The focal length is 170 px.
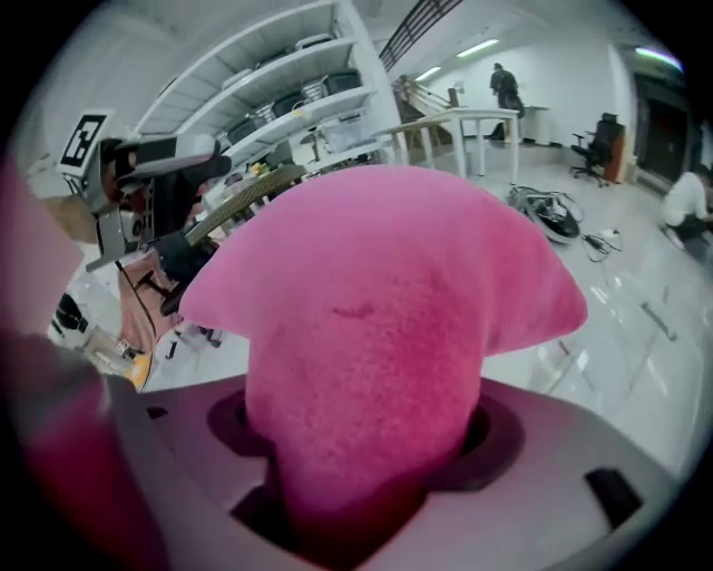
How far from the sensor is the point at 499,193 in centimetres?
123.4

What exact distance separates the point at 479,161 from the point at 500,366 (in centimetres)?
250.3

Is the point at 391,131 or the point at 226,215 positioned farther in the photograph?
the point at 391,131

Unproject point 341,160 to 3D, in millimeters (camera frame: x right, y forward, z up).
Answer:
(-147, 1091, 938)

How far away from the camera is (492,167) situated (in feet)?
5.98

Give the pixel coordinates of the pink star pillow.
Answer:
[368, 325]

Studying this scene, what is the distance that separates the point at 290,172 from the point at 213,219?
0.42 meters

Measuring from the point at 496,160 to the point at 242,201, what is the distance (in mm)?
3187

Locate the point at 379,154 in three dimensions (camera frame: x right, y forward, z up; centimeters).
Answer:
(20.0, 155.4, 141.6)

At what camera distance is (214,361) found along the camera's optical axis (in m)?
0.90

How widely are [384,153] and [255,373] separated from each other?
205.1cm

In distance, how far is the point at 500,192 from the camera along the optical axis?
1.24 metres

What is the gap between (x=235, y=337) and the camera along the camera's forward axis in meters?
0.99

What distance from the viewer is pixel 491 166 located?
1.81 m

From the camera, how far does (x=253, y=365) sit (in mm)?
83

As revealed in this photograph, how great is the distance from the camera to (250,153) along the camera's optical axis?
47.01 inches
